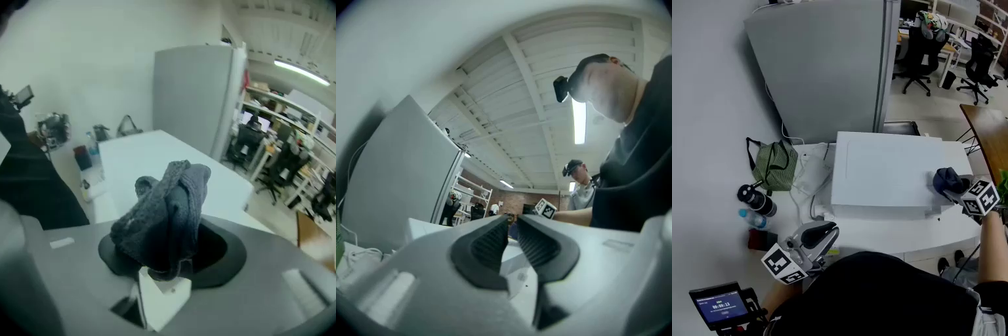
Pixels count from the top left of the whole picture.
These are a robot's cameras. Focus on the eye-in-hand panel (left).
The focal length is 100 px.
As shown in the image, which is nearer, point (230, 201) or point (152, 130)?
point (230, 201)

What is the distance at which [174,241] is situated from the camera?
0.07 m

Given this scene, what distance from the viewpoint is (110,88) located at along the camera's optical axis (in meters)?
0.52

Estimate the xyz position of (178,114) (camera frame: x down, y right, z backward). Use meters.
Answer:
(-0.359, 0.065, -0.614)

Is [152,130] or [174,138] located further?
[152,130]

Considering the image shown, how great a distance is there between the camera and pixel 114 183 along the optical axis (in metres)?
0.20

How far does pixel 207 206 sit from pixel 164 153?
19.9 cm

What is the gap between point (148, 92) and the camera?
0.69m

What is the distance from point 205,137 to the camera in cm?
55.9

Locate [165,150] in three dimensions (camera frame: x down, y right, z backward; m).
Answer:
(-0.057, -0.008, -0.323)

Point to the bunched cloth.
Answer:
(166, 214)

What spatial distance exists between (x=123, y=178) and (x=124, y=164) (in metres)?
0.06

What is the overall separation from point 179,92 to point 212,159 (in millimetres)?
510

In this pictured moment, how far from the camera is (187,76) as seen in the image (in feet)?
1.46

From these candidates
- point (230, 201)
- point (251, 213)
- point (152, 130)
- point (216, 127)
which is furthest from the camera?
point (251, 213)

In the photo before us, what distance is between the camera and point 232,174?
0.24 metres

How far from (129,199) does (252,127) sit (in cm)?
212.3

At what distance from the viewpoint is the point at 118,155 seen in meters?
0.29
